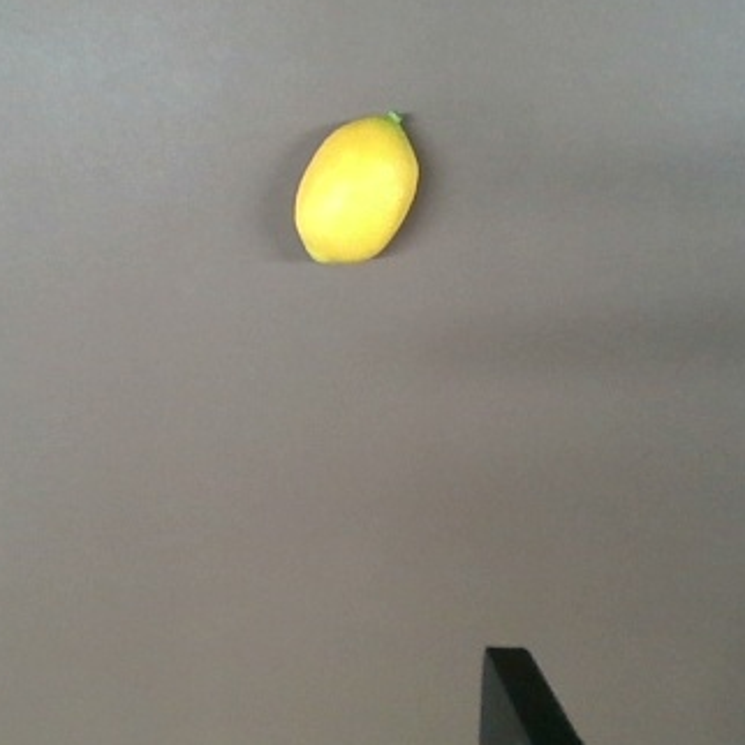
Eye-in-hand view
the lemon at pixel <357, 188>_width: 67 mm
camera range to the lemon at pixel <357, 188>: 494 mm
